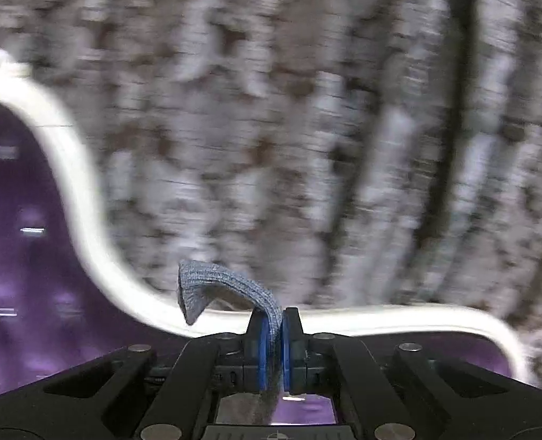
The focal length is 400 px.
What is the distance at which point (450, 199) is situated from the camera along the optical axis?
1.704 ft

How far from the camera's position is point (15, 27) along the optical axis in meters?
0.47

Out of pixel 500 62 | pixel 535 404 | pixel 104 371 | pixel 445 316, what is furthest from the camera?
pixel 445 316

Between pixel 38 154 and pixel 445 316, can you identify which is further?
pixel 445 316

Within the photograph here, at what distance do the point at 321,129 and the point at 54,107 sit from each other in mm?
373

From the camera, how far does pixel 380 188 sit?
1.669ft

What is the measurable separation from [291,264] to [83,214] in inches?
11.74

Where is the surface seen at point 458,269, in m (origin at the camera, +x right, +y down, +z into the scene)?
(0.307, 0.081, 0.594)

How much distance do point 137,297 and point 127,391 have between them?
0.49 metres

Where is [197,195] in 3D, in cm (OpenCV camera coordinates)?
(-9.7, -3.3, 51.9)

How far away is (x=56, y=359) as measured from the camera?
46.2 cm

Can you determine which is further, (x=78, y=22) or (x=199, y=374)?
(x=78, y=22)

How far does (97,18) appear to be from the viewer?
47.4 centimetres

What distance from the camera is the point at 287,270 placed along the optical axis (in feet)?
1.82

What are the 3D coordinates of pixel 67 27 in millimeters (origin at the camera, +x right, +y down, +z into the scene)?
(-299, -283, 477)

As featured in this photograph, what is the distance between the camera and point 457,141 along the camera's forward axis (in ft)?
1.63

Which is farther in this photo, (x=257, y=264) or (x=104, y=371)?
(x=257, y=264)

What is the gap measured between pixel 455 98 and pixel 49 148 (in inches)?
21.97

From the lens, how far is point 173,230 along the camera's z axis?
0.52m

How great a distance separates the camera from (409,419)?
0.06m

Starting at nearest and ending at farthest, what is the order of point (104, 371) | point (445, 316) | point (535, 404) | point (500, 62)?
1. point (535, 404)
2. point (104, 371)
3. point (500, 62)
4. point (445, 316)

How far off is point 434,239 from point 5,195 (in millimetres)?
595

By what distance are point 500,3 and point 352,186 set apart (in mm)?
348
